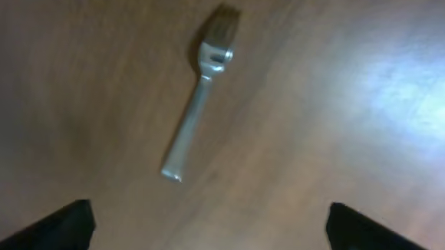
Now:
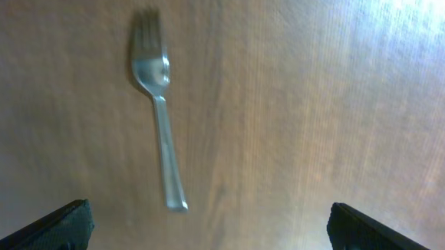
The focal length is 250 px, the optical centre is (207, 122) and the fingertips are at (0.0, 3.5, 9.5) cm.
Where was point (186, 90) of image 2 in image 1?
[229, 84]
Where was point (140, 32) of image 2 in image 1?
[220, 20]
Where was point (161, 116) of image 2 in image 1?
[199, 93]
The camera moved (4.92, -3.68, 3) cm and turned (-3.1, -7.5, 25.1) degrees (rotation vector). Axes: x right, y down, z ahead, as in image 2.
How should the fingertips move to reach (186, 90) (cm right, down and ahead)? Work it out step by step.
In image 1: (229, 84)
Lens distortion: small
With the camera's turn undone = (229, 84) rotated by (3.1, 7.5, -25.1) degrees = (240, 57)
Disparity in x = 240 - 186 = 54 px
Pixels from centre = 240 - 207 = 33 px
Depth = (focal length * move right - pixels from centre * move ahead) / disparity = (250 * 4.92 - 33 * 3) / 54 = (1230 - 99) / 54 = 1131 / 54 = 20.9 cm
Right of the camera = (x - centre x) * depth / focal length = (186 - 207) * 20.9 / 250 = -1.8 cm
Down from the camera = (y - centre y) * depth / focal length = (90 - 122) * 20.9 / 250 = -2.7 cm
Offset = (right, down, depth) - fingertips = (-1.8, -2.7, 20.9) - (0.0, 3.5, 9.5) = (-1.8, -6.2, 11.4) cm
Is that point where the fingertips would close? no
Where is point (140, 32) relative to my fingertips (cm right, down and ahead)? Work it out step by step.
In image 1: (220, 20)
Lens distortion: small
With the camera's turn undone = (220, 20) rotated by (3.1, 7.5, -25.1) degrees = (204, 1)
Disparity in x = 204 - 140 = 64 px
Pixels from centre = 204 - 207 = -3 px
Depth = (focal length * move right - pixels from centre * move ahead) / disparity = (250 * 4.92 - (-3) * 3) / 64 = (1230 - (-9)) / 64 = 1239 / 64 = 19.4 cm
Right of the camera = (x - centre x) * depth / focal length = (140 - 207) * 19.4 / 250 = -5.2 cm
Down from the camera = (y - centre y) * depth / focal length = (32 - 122) * 19.4 / 250 = -7.0 cm
Offset = (right, down, depth) - fingertips = (-5.2, -7.0, 19.4) - (0.0, 3.5, 9.5) = (-5.2, -10.5, 9.9) cm
Is that point where the fingertips would close? no
